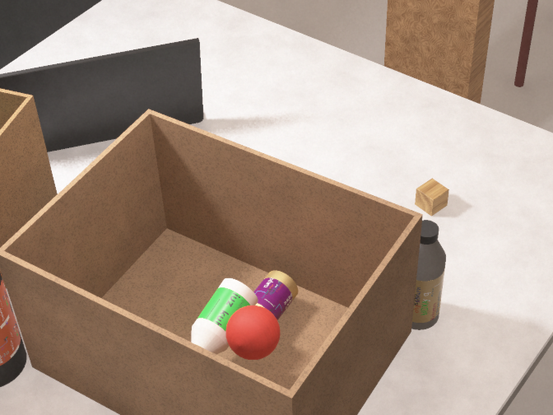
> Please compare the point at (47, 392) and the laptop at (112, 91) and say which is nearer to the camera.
the point at (47, 392)
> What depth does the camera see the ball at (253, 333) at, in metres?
approx. 1.23 m
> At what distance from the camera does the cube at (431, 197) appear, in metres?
approx. 1.50 m
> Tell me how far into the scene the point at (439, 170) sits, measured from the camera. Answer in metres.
approx. 1.59 m
